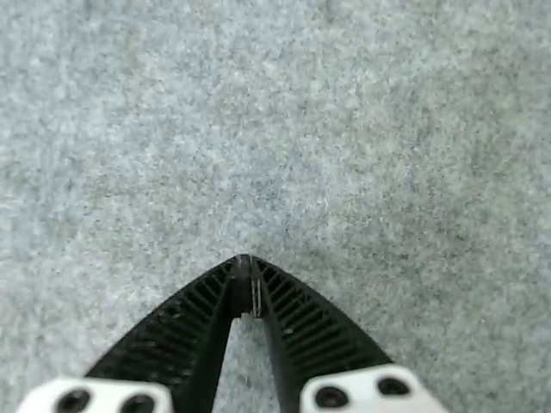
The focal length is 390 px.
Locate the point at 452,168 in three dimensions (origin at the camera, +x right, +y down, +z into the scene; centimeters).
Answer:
(5.5, -1.0, 11.5)

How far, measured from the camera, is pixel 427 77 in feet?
0.387

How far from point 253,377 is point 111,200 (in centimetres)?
6.7

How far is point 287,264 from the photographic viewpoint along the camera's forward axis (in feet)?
0.374

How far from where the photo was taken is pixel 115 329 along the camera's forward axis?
0.114 m

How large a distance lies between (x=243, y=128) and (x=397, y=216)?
0.052 metres

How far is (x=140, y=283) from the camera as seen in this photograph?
0.115 metres

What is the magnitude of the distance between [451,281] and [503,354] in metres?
0.024

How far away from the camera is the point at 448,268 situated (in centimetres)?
11.3

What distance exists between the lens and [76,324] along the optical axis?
114 millimetres

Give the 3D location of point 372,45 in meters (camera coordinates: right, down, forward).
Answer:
(0.032, -0.047, 0.120)

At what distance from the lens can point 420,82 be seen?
0.118m

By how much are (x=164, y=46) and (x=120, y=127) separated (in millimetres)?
29

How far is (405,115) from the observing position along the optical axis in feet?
0.385

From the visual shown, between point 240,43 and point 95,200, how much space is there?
6.5cm

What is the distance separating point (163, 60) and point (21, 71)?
45 millimetres

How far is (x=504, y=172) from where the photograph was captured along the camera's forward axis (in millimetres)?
115

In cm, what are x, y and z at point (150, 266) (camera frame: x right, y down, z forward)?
(-3.4, 1.9, 11.5)
